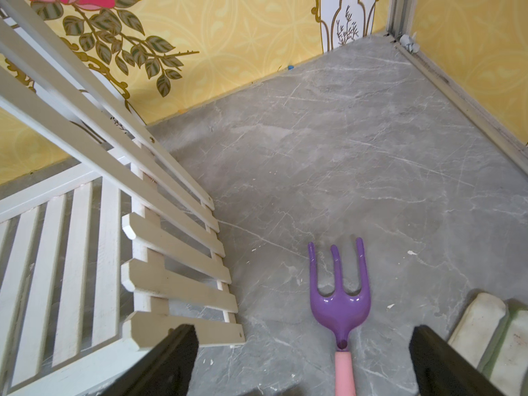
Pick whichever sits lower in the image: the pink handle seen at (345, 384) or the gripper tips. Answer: the pink handle seen at (345, 384)
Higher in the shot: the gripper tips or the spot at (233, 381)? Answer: the gripper tips
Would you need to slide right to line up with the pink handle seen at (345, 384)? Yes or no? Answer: yes
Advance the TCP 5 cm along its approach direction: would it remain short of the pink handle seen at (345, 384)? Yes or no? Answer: yes
